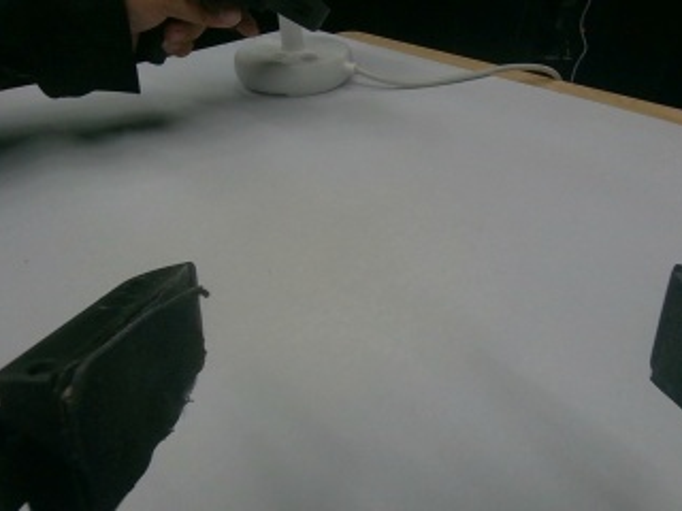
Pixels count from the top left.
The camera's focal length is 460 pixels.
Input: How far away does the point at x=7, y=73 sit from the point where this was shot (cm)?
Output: About 33.9 cm.
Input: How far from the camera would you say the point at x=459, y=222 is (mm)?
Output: About 274 mm.
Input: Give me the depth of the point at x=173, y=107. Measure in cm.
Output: About 43.6 cm.
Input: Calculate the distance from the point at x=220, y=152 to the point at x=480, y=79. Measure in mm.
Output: About 282 mm.
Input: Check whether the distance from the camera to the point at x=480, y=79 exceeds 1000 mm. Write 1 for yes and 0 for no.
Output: 0
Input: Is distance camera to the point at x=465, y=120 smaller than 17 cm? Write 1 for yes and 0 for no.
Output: 0
